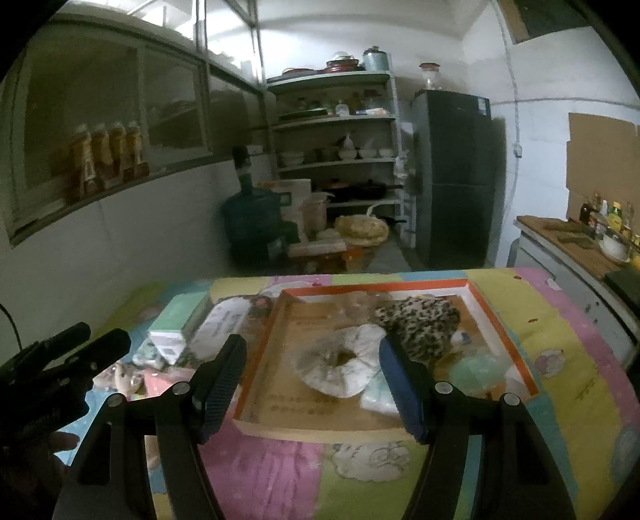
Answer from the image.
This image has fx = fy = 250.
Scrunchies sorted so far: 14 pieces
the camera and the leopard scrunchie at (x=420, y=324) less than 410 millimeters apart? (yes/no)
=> Yes.
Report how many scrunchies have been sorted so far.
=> 14 pieces
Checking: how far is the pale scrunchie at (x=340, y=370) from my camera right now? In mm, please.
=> 237
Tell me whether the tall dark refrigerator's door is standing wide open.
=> No, the refrigerator's door is closed.
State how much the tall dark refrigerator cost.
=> I can't tell from the photo what the refrigerator cost.
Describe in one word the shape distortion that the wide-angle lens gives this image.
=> Fisheye
